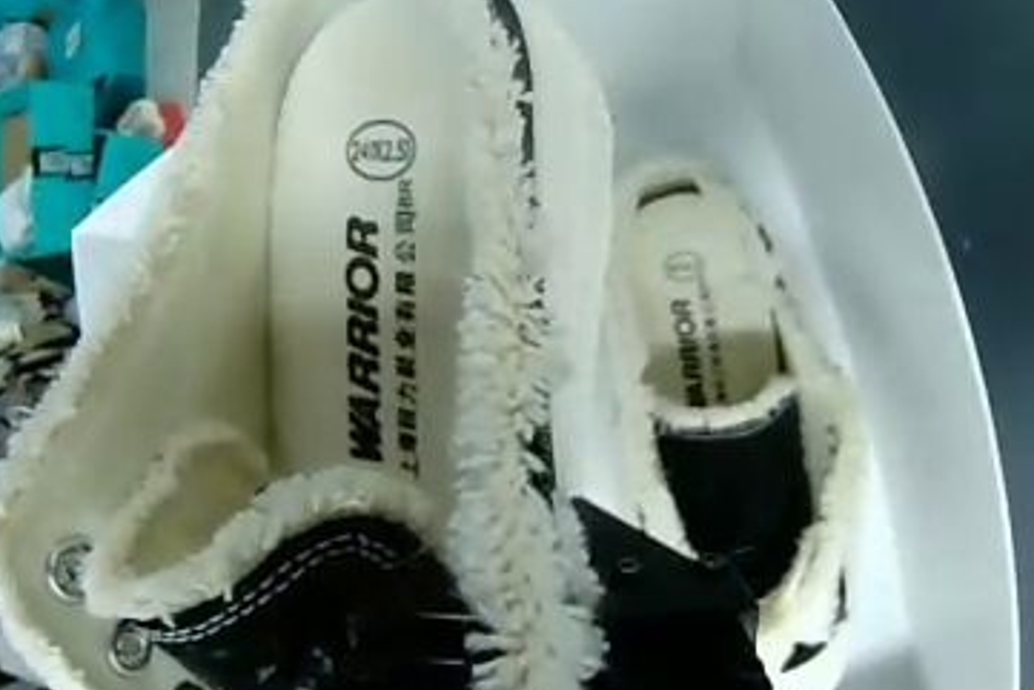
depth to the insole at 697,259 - 22 centimetres
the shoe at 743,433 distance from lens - 20 centimetres
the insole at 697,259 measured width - 5 centimetres
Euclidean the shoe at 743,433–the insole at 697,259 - 7 centimetres
